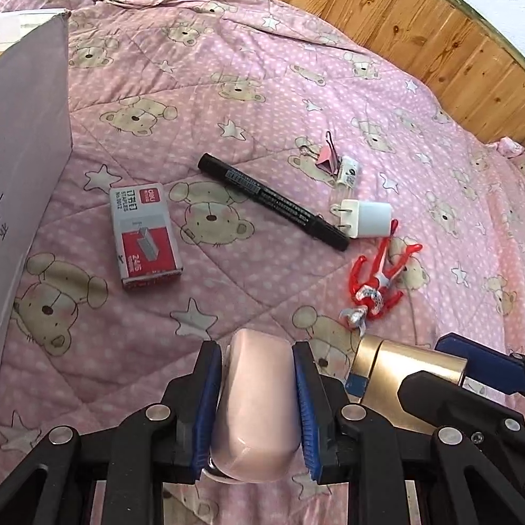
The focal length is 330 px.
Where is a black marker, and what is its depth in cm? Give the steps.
Location: (217, 169)
Edges: (200, 158), (347, 244)
Apparent size = √((347 - 200)² + (244 - 158)²) = 170 px
Actual size ≈ 13.4 cm
Distance = focal length × actual size / apparent size = 330 × 13.4 / 170 = 26.0 cm
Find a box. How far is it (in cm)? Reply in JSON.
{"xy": [144, 236], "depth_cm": 19.0}
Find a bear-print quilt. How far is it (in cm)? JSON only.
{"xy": [179, 72], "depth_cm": 30.9}
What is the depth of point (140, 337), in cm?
17.5
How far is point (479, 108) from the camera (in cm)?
49.2
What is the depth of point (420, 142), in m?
0.414
